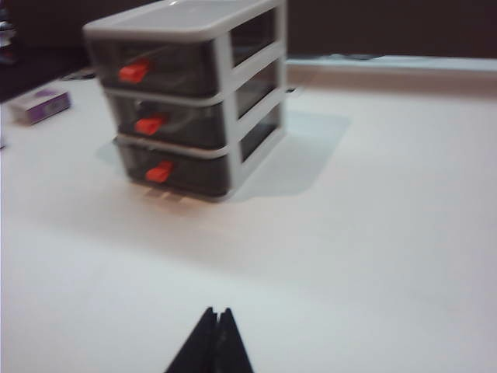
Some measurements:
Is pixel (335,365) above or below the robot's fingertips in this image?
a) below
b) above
a
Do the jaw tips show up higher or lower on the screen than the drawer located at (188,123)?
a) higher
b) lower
b
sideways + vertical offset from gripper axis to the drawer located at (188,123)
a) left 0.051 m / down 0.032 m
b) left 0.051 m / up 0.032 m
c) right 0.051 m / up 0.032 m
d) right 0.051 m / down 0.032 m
a
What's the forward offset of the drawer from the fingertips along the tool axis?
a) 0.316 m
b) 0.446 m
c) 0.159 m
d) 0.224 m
d
